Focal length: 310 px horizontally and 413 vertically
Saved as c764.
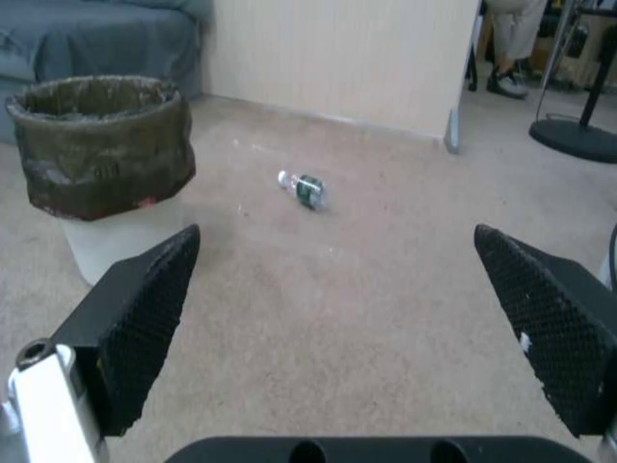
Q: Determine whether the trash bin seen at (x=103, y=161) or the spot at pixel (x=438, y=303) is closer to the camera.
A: trash bin seen at (x=103, y=161)
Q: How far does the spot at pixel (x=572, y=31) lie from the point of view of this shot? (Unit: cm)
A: 283.7
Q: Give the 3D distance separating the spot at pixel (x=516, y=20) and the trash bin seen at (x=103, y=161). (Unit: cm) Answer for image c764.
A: 266.3
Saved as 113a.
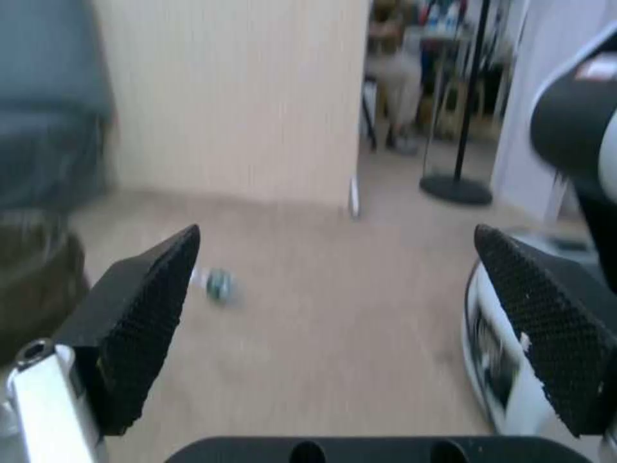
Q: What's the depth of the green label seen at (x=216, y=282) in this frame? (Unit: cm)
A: 88.6
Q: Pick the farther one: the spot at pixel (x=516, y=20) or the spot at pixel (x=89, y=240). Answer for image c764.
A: spot at pixel (x=516, y=20)
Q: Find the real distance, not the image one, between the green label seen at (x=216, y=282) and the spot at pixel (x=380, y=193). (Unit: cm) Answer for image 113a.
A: 112.2
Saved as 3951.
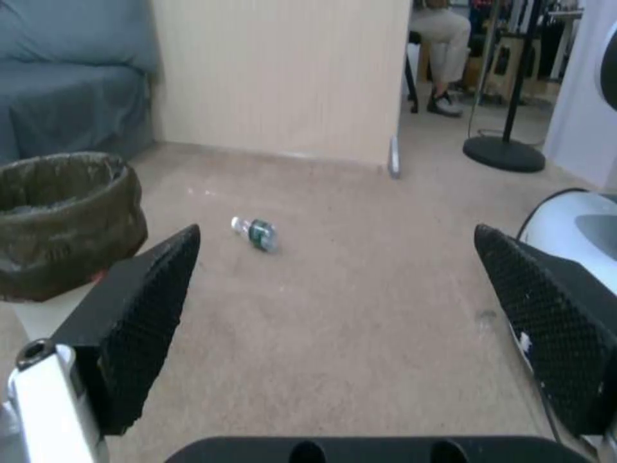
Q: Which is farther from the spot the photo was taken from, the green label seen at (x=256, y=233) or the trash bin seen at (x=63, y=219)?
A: green label
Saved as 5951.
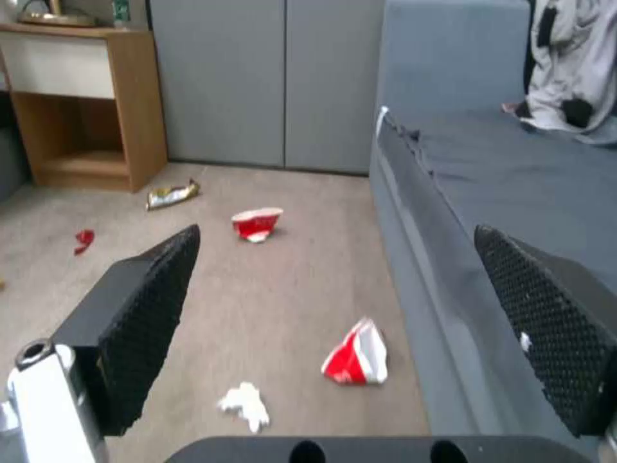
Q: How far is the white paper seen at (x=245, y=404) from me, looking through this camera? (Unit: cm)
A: 56.0
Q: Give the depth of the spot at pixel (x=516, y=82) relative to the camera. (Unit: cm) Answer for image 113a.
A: 161.0
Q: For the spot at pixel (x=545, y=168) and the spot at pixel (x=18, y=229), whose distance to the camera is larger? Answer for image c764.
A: spot at pixel (x=545, y=168)
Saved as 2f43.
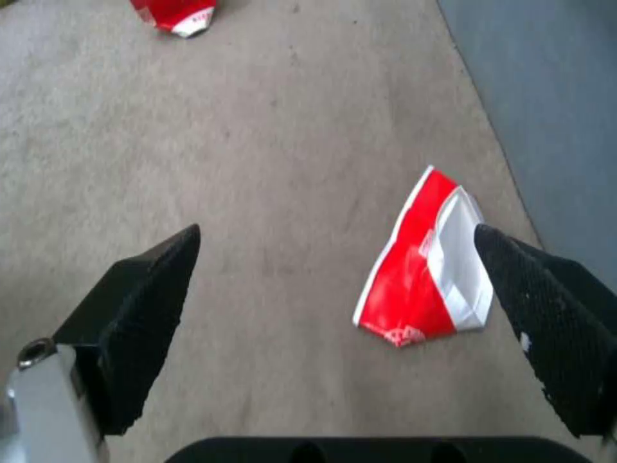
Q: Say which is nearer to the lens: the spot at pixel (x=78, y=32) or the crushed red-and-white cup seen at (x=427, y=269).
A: crushed red-and-white cup seen at (x=427, y=269)
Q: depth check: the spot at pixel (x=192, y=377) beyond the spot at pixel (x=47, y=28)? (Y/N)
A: N.
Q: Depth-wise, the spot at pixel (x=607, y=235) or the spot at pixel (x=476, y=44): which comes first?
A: spot at pixel (x=607, y=235)
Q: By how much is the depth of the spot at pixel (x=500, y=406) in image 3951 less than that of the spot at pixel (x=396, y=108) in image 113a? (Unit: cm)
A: 199.8
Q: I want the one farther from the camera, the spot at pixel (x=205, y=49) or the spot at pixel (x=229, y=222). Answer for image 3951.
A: spot at pixel (x=205, y=49)
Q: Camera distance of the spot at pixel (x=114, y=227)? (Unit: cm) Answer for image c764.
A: 52.8
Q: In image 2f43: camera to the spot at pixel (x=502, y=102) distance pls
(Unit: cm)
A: 34.8
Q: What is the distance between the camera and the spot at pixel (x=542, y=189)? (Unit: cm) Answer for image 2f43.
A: 29.7
